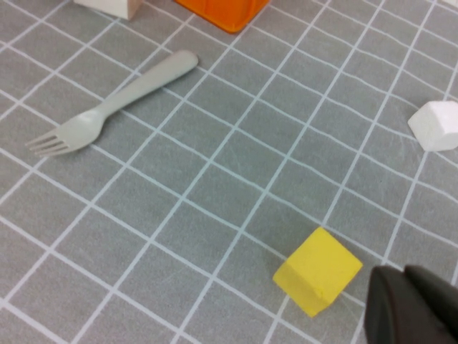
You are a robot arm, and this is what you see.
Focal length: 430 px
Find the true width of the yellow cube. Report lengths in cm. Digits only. 4.5
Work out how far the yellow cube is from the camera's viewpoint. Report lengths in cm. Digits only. 24.6
